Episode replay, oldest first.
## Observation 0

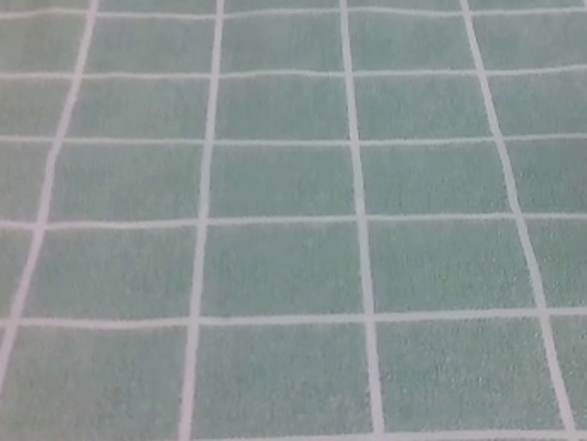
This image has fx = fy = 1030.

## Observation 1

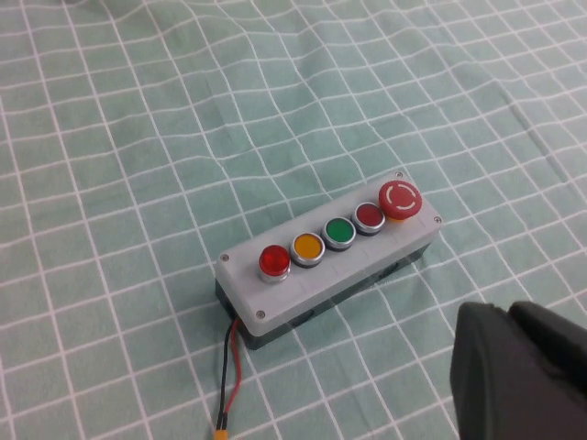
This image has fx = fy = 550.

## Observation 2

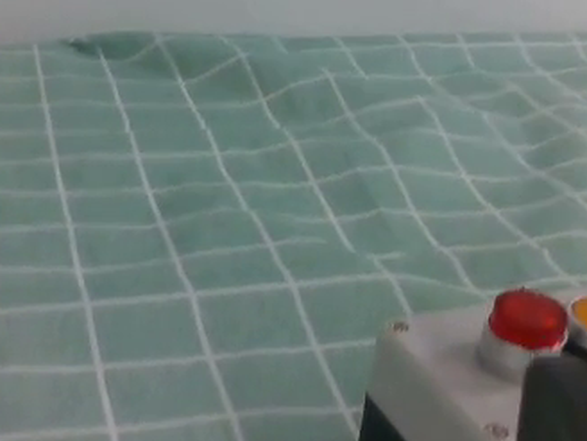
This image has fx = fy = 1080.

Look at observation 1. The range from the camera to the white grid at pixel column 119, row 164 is 574 mm.
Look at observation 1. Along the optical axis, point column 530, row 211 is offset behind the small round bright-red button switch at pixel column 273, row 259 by 166 mm.
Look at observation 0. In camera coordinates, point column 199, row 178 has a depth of 333 mm.
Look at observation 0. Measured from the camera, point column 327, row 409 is 265 mm away.
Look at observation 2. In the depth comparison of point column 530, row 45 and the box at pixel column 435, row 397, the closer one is the box at pixel column 435, row 397.
